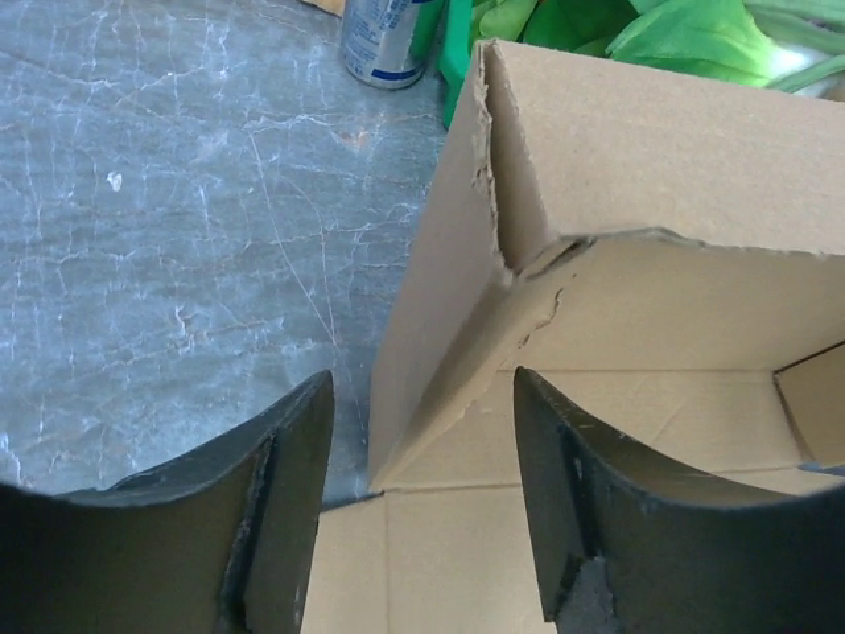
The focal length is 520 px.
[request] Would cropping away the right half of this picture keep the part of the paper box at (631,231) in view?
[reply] no
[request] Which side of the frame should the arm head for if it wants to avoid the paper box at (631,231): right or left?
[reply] left
